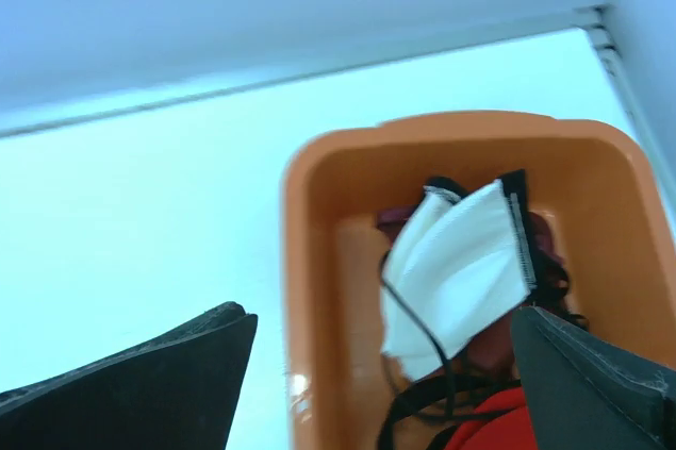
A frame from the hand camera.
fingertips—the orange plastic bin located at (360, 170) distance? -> 9.0 inches.
